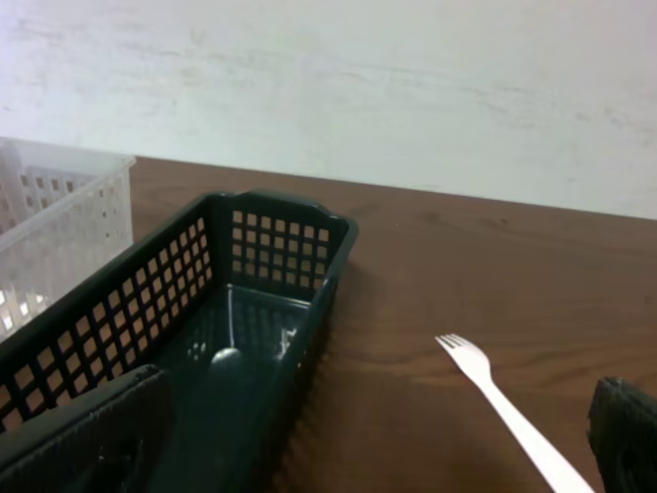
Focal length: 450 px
Are your fingers closer to the black basket at x=207, y=306 or the white basket at x=36, y=196?
Answer:
the black basket
Left or right of the claw is the white fork?
Answer:
right
How far must you still advance to be level with the white fork?
Answer:
~12.0cm
Does the robot need to move its hand up or down, as its camera sees things, to point at the white fork?
Answer:
down
